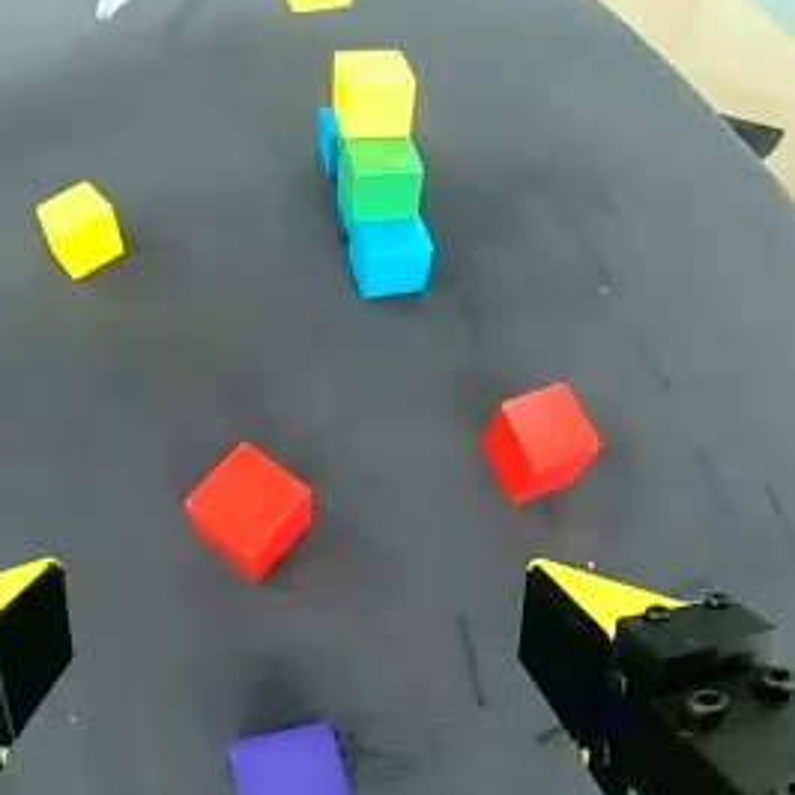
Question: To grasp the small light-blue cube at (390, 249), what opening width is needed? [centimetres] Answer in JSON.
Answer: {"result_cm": 4}

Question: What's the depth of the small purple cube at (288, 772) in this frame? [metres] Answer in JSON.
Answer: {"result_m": 0.15}

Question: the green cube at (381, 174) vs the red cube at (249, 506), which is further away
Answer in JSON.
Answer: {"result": "green cube"}

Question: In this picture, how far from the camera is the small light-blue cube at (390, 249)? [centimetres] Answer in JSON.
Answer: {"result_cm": 27}

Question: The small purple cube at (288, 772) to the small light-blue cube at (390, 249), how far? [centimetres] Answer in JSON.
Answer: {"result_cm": 21}

